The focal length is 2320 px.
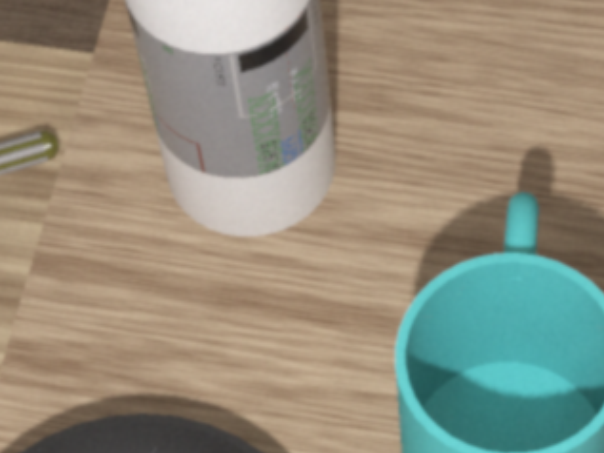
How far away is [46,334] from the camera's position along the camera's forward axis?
0.791 metres

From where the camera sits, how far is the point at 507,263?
709 mm

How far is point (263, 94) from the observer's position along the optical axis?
728 millimetres

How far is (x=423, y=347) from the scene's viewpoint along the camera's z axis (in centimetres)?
72.8

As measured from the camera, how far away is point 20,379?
2.570 ft

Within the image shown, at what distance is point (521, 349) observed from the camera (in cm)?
76.0

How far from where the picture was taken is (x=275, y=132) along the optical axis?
0.750 metres

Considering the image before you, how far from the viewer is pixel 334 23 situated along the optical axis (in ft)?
2.771

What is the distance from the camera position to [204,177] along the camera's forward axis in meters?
0.774
